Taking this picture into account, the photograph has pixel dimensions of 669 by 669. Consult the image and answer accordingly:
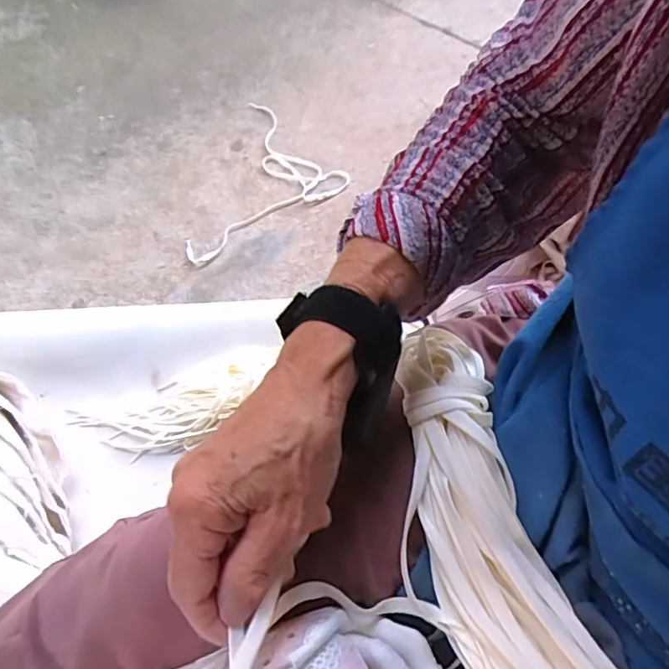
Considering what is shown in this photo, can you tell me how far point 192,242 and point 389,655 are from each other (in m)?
0.78

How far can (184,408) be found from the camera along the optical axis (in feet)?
2.33

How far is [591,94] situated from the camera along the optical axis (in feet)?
0.86

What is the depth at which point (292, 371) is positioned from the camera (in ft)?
0.82

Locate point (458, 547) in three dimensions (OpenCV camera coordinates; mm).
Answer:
(67, 115, 300)

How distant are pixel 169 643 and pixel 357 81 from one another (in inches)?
49.67

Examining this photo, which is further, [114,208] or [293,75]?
[293,75]

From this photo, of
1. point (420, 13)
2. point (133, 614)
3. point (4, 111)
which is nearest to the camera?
point (133, 614)

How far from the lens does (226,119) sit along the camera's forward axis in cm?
117.8

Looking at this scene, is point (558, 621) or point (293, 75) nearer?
point (558, 621)

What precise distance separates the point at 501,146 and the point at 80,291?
78.0 cm

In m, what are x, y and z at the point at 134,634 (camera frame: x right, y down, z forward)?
(-0.107, 0.160, 0.296)

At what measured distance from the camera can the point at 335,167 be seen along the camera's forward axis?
42.02 inches

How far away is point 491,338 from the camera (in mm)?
380

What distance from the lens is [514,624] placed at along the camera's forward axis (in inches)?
11.24

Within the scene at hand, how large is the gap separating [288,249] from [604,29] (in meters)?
0.73

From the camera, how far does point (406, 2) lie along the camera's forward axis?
157.8cm

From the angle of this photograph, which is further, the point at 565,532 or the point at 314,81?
the point at 314,81

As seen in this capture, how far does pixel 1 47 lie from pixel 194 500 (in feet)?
5.56

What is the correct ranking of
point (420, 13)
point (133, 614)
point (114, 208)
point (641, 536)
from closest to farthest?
point (641, 536)
point (133, 614)
point (114, 208)
point (420, 13)

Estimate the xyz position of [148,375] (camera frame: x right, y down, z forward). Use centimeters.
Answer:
(-25.5, 5.6, 74.8)

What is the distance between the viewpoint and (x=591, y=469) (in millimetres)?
280

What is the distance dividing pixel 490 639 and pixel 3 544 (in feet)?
1.41
